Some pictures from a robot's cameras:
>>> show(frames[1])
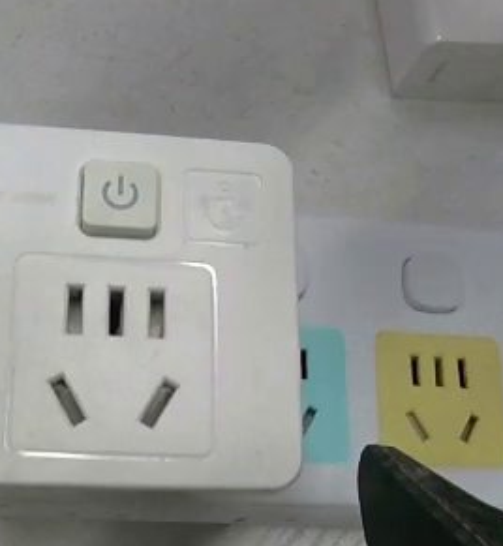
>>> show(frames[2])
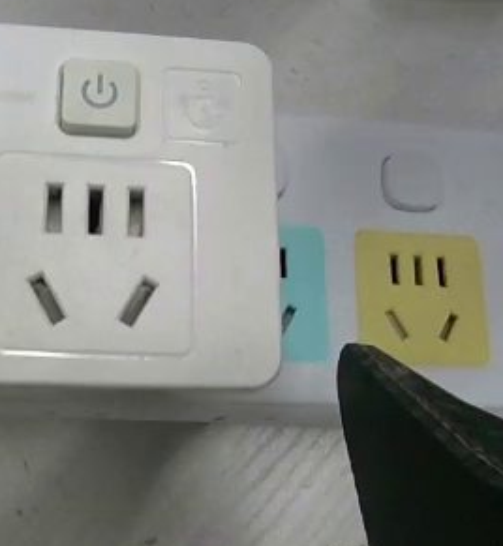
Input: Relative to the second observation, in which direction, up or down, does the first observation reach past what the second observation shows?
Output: Up.
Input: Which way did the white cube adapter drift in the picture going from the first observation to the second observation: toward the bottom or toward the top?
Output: Toward the top.
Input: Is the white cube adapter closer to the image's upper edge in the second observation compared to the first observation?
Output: Yes.
